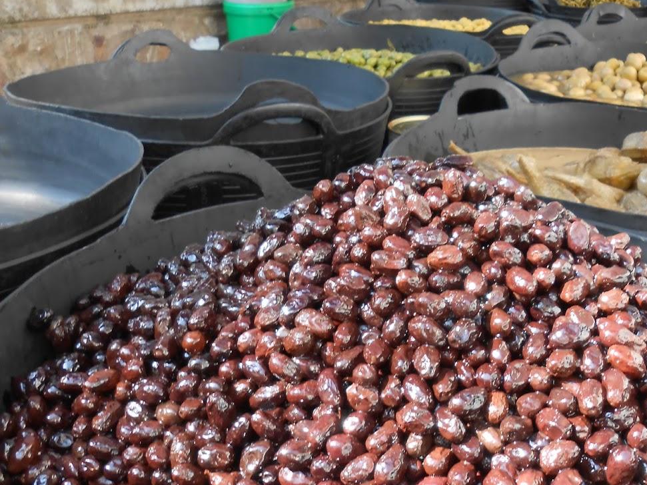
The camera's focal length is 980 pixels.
physical length of the black plastic tub with handle @ (394, 37): 64 cm
